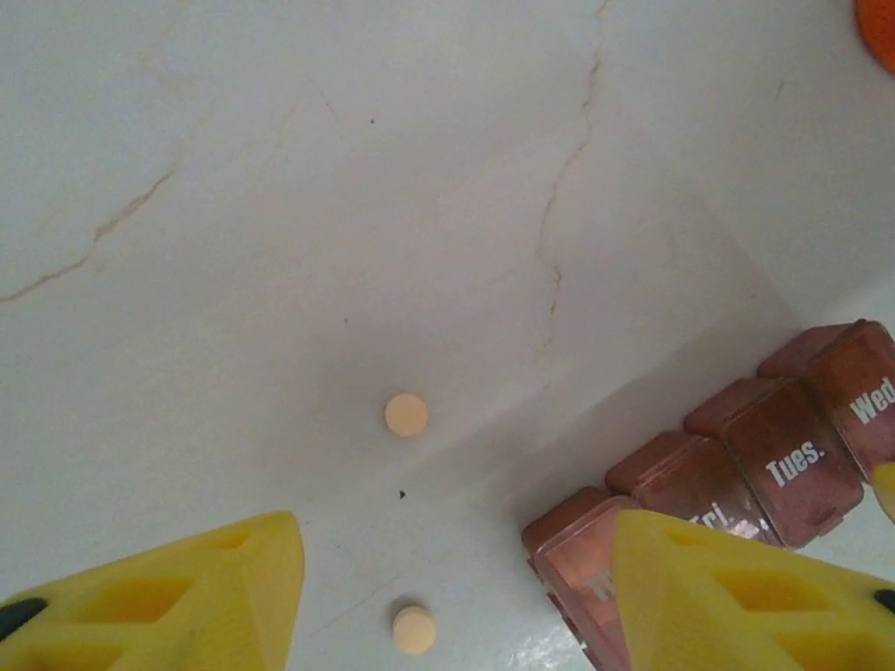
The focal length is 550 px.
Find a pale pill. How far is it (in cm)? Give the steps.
Pixel: (406, 411)
Opposite edges: (401, 394), (411, 435)
Size in pixels = √((411 − 401)² + (435 − 394)²) = 42 px
Physical size ≈ 1.1 cm
Depth = focal length × physical size / size in pixels = 550 × 1.1 / 42 = 14.4 cm
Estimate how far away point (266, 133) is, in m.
0.146
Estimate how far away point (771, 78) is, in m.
0.169
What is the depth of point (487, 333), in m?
0.152
